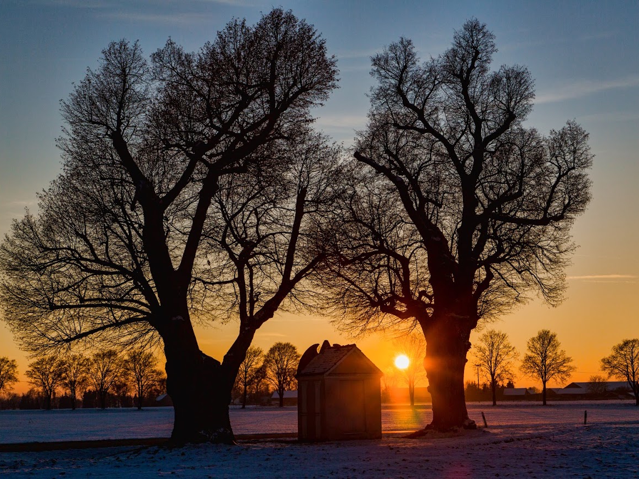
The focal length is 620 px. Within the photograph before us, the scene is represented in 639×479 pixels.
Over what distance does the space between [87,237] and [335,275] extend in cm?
1098

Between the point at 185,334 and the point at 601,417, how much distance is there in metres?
45.6

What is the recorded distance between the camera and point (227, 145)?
25.3m

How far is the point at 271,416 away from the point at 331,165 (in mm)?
55078

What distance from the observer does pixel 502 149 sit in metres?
29.1

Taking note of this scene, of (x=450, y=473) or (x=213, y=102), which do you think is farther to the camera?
(x=213, y=102)

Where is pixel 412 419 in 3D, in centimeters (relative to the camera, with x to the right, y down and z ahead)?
(908, 1764, 6081)

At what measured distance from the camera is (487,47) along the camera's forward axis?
28.8 meters

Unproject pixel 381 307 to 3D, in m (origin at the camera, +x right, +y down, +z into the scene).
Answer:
(2.98, 3.25, 29.83)

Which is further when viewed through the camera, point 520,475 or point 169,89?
point 169,89

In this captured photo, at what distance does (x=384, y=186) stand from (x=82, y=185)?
1350 centimetres

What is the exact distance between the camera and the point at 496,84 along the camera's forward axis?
94.8ft

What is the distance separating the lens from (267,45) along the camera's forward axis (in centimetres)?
2423

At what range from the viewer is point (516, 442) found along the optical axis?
22.7 m

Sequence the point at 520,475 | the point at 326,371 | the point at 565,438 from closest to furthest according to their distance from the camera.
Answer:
the point at 520,475, the point at 565,438, the point at 326,371

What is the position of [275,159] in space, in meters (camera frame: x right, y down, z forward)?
(-1.81, -3.32, 25.72)

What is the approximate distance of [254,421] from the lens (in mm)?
61510

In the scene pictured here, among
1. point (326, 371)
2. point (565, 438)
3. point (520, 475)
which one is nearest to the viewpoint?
point (520, 475)

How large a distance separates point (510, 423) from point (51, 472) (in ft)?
122

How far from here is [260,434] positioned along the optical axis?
1485 inches

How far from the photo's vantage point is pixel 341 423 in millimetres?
29116

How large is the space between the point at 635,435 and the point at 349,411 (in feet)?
40.2

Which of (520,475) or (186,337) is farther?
(186,337)
